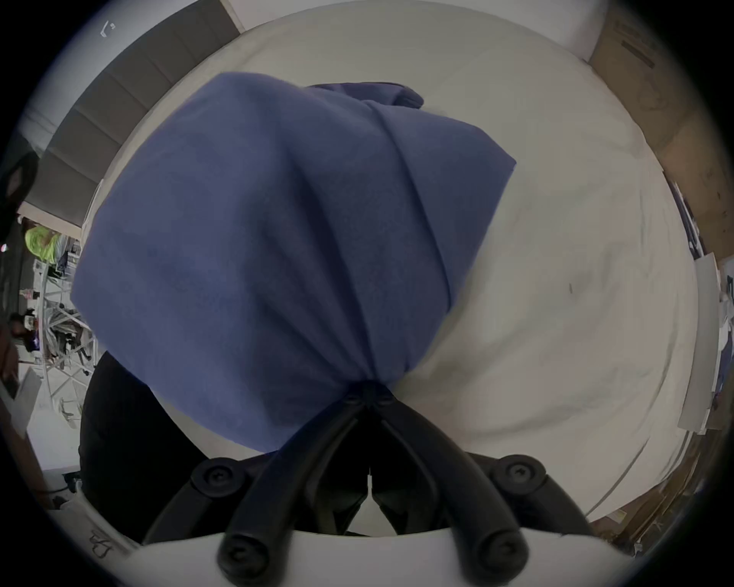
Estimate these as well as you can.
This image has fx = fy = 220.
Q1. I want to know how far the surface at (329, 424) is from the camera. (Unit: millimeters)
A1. 71 millimeters

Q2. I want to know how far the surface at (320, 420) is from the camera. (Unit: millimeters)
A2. 73 millimeters

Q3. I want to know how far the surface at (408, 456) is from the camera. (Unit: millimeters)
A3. 56 millimeters

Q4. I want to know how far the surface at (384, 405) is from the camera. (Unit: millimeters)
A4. 81 millimeters

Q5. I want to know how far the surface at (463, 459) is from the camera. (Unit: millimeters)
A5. 49 millimeters

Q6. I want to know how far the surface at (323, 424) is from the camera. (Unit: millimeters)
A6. 70 millimeters

